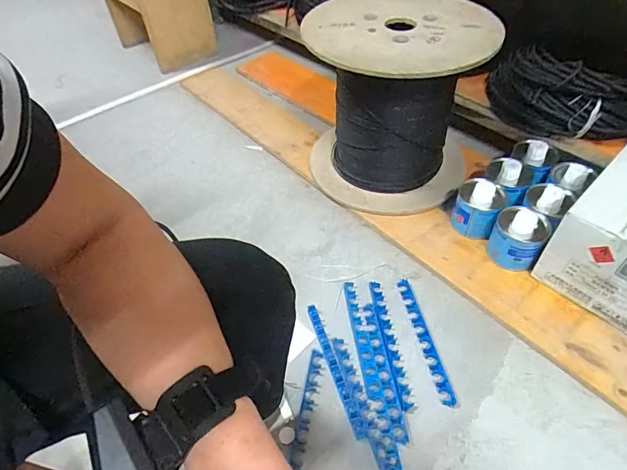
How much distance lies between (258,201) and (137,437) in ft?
2.710

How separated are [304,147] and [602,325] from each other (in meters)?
0.779

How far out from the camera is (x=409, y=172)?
944 mm

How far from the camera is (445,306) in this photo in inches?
31.21

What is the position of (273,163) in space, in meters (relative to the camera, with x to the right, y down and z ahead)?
(-0.105, -0.189, 1.122)

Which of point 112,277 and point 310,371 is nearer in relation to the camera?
point 112,277

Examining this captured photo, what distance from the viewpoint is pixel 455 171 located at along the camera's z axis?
980 millimetres

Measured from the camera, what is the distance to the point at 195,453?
0.244 meters

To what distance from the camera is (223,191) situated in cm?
109.2

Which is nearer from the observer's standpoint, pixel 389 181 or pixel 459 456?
pixel 459 456

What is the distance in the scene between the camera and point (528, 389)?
686mm

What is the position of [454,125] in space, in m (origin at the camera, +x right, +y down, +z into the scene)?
(0.385, -0.297, 1.142)

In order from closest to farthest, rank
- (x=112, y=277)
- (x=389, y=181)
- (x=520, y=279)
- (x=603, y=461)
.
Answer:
(x=112, y=277) < (x=603, y=461) < (x=520, y=279) < (x=389, y=181)

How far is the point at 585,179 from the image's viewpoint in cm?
88.1

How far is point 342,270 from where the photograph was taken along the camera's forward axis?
0.878 m

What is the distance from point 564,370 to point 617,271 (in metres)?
0.190

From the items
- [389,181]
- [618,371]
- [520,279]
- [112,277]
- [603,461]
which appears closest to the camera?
[112,277]

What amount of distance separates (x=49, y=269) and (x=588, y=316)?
0.834 metres

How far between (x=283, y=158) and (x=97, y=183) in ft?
2.819

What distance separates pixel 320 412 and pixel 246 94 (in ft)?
3.385

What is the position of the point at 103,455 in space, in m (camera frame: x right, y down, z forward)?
(-0.117, 0.124, 0.235)

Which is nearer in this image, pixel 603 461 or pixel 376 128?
pixel 603 461

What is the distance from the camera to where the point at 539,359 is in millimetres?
717
